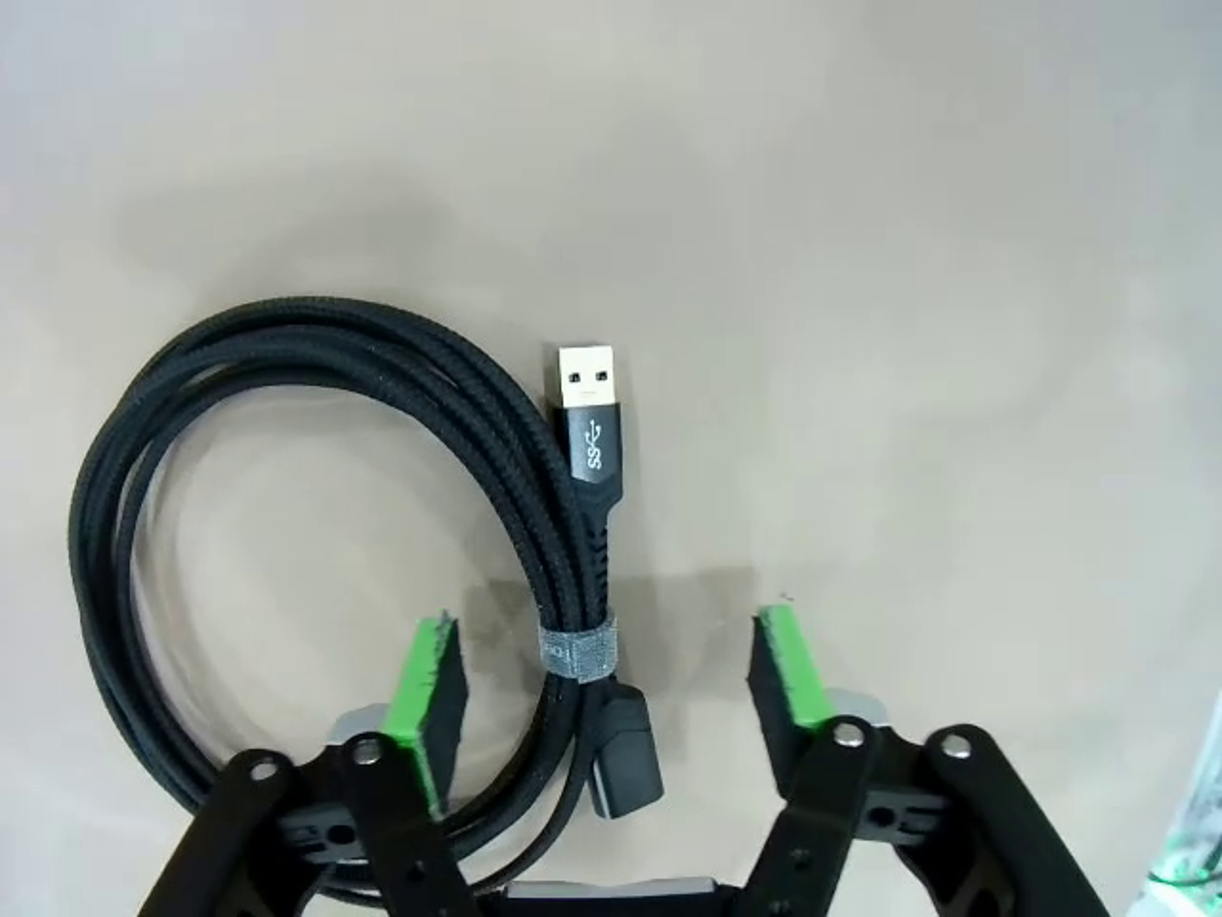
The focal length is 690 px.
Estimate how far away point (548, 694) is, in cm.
14.9
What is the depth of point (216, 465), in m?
0.147
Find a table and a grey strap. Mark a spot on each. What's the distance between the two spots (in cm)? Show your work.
Table: pixel (955, 230), depth ≈ 14.6 cm
Grey strap: pixel (577, 650), depth ≈ 14.0 cm
Offset across the image ≈ 13.1 cm
Depth offset = 14.6 - 14.0 = 0.6 cm
Distance = √(offset across the image² + depth offset²) = √(13.1² + 0.6²) = 13.1 cm
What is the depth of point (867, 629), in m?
0.164
